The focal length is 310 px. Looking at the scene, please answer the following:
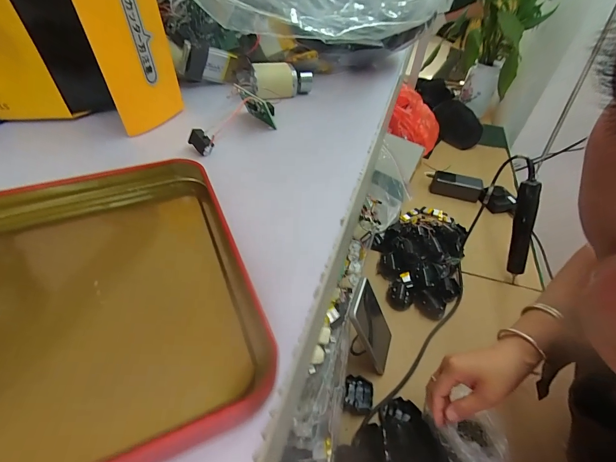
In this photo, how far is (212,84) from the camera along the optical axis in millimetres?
198

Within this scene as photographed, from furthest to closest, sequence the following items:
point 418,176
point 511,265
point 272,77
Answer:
1. point 418,176
2. point 511,265
3. point 272,77

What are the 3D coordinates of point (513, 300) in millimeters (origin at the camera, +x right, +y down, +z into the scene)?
(455, 154, 696)

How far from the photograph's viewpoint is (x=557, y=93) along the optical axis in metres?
0.955

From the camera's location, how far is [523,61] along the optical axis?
1086 mm

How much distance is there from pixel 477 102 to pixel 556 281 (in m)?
1.078

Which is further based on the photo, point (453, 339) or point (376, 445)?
point (453, 339)

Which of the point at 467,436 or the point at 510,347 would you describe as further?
the point at 467,436

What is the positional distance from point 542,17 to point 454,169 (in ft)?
1.945

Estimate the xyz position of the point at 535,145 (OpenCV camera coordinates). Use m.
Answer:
(0.765, -0.288, 1.059)

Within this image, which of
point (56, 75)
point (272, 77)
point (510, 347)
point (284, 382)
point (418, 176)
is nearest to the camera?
point (284, 382)

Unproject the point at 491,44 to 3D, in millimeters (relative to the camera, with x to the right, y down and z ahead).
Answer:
(659, -668, 1131)

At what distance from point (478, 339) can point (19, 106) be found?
32.35 inches

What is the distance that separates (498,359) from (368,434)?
0.212m

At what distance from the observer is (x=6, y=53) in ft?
0.442

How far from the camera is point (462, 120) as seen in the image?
1.156 m

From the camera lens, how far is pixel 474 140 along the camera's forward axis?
1129mm

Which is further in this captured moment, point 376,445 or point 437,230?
point 437,230

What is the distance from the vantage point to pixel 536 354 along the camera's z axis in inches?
14.78

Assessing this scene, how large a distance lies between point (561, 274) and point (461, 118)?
91.2cm

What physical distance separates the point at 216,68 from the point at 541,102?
1139 mm

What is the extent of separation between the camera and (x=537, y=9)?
106.7 centimetres

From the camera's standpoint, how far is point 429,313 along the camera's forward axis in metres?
0.621
